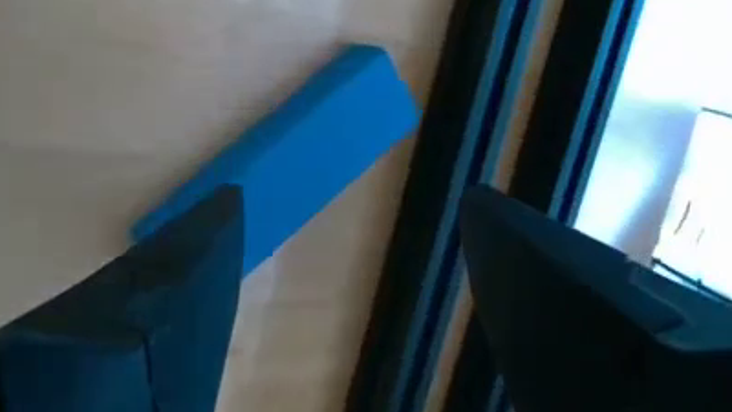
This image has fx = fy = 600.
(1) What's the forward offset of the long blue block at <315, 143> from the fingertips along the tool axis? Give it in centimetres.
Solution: 7 cm.
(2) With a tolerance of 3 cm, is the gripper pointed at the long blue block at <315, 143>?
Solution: Yep.
